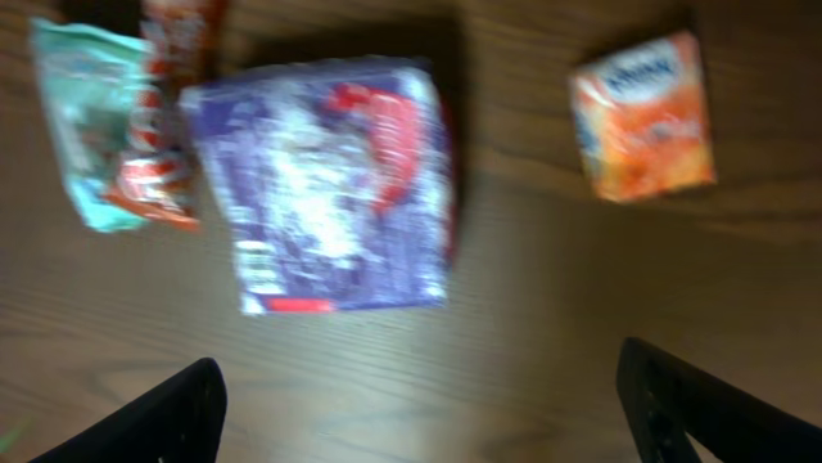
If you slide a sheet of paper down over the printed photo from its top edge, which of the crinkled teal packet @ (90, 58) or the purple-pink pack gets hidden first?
the crinkled teal packet
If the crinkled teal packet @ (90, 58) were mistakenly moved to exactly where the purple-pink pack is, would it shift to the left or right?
right
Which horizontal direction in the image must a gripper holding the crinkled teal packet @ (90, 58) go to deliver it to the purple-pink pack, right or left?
right
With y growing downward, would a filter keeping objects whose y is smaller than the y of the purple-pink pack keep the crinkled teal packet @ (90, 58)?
yes
